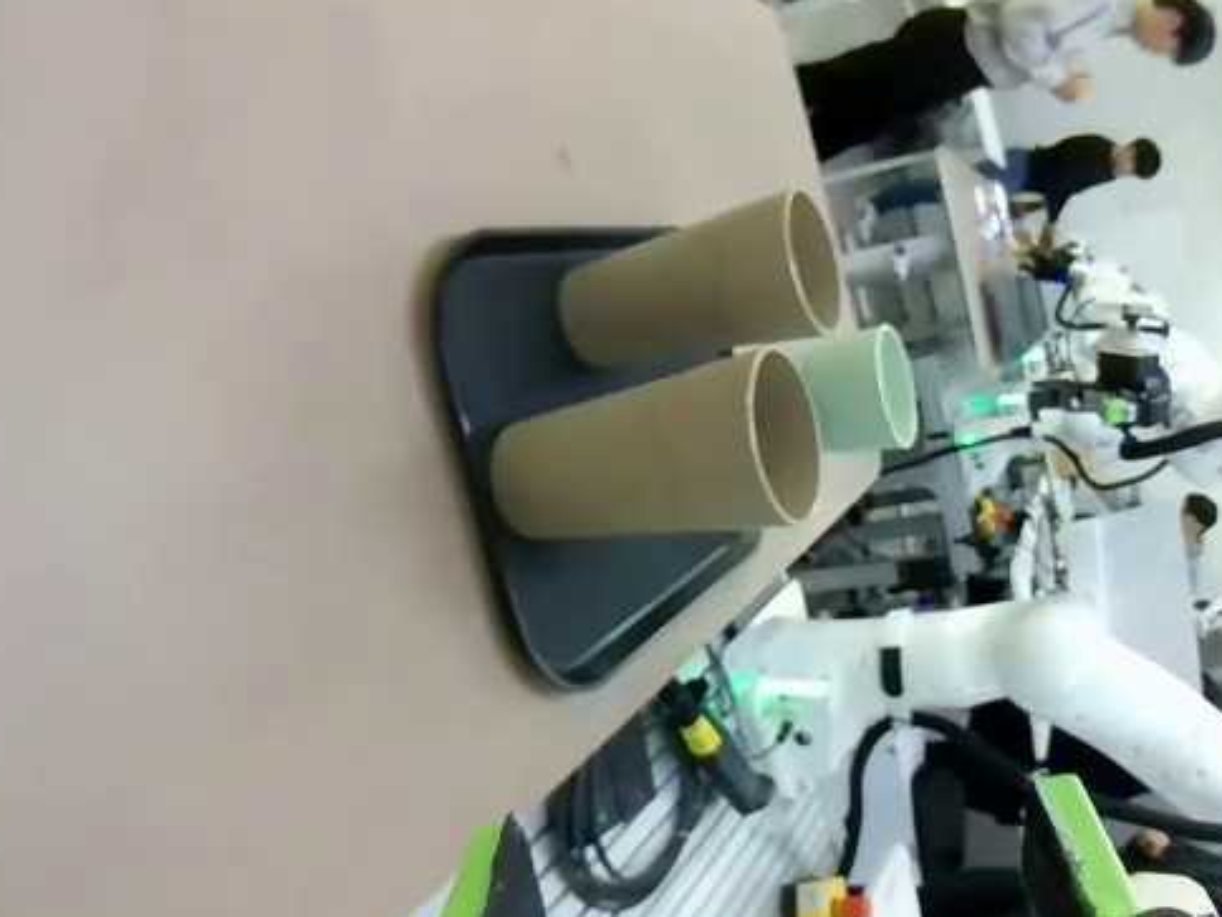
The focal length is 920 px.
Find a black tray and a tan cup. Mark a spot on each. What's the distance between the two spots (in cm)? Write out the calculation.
Black tray: at (584, 602), depth ≈ 53.5 cm
Tan cup: at (735, 279), depth ≈ 48.6 cm
Offset in the image plane ≈ 20.1 cm
Depth offset = 53.5 - 48.6 = 4.9 cm
Straight-line distance = √(offset in the image plane² + depth offset²) = √(20.1² + 4.9²) = 20.7 cm
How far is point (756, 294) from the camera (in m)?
0.486
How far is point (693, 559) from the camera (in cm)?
66.5
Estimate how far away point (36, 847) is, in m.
0.225
